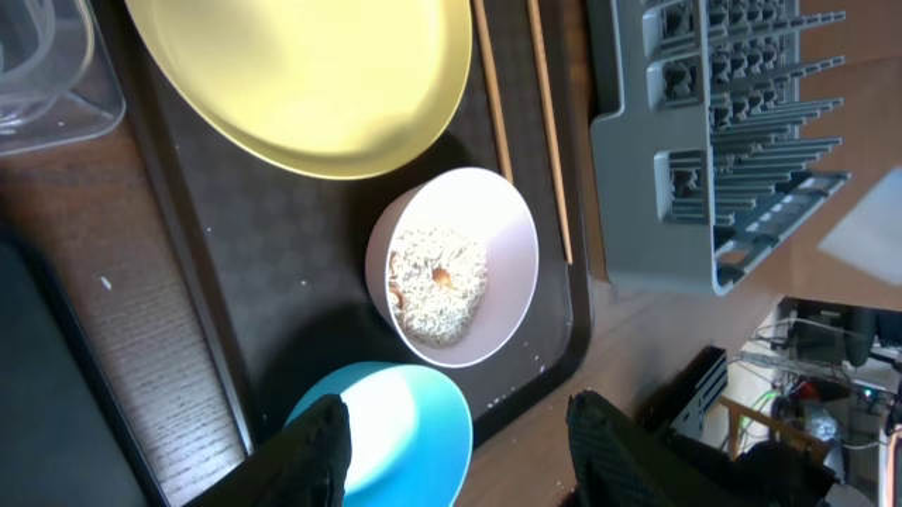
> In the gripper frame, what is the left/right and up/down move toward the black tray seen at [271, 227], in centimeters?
To line the gripper up with the black tray seen at [271, 227] in its own frame, it should move 9.7 cm to the left and 2.2 cm down.
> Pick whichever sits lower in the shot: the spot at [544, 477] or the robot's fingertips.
The spot at [544, 477] is lower in the shot.
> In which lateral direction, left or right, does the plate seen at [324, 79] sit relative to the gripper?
In this image, the plate seen at [324, 79] sits on the gripper's left.
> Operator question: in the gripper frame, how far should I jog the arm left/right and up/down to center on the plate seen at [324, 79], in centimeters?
To line the gripper up with the plate seen at [324, 79] in its own frame, it should move 7.2 cm to the left and 4.8 cm up.
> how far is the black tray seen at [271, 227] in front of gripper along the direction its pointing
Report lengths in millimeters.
The approach depth from the fingertips to the black tray seen at [271, 227] is about 154 mm.
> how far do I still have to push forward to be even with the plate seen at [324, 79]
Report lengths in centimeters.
Moving straight along its axis, the tool tip reaches the level of the plate seen at [324, 79] after 19.9 cm.
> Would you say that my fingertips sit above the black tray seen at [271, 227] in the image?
No.
